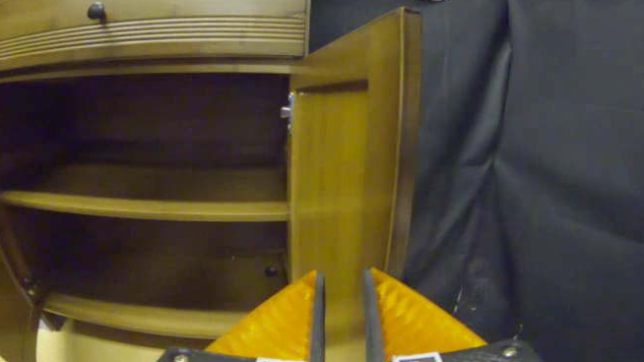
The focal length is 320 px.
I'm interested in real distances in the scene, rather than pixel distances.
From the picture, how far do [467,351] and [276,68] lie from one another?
38.2cm

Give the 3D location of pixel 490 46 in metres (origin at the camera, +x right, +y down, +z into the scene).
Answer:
(0.548, -0.477, 0.829)

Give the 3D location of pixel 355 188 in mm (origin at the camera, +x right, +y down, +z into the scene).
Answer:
(20, 5, 187)

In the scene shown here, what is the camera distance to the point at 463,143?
0.944m

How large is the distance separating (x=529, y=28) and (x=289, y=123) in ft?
2.974

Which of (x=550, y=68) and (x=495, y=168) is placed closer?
(x=550, y=68)

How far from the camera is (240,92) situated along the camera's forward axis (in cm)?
68.8

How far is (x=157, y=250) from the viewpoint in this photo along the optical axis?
78.2 centimetres

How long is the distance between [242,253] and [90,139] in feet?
1.735

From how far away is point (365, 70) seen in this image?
0.159 metres

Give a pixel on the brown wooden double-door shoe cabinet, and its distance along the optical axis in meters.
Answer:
[147,37], 0.310 meters

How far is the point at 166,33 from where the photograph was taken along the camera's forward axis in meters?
0.316

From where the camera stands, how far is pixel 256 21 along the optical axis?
0.340 m

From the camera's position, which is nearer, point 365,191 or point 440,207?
point 365,191

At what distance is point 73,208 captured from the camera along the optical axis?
14.71 inches

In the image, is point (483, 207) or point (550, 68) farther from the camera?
point (483, 207)

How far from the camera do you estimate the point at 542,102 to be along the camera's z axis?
754mm

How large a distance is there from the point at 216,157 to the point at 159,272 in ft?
1.221
